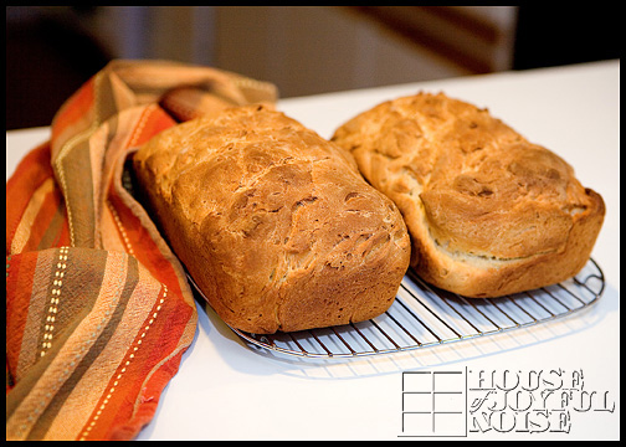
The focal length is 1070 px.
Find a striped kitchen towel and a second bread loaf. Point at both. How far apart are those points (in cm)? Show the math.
Striped kitchen towel: at (99, 258), depth ≈ 71.5 cm
Second bread loaf: at (475, 195), depth ≈ 74.8 cm
Difference in the image plane ≈ 26.0 cm
Depth difference = 74.8 − 71.5 = 3.3 cm
Straight-line distance = √(difference in the image plane² + depth difference²) = √(26.0² + 3.3²) = 26.2 cm
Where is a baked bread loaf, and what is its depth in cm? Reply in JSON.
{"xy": [272, 220], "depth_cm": 70.6}
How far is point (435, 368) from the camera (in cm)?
72.4
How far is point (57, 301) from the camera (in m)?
0.696
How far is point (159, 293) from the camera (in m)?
0.718
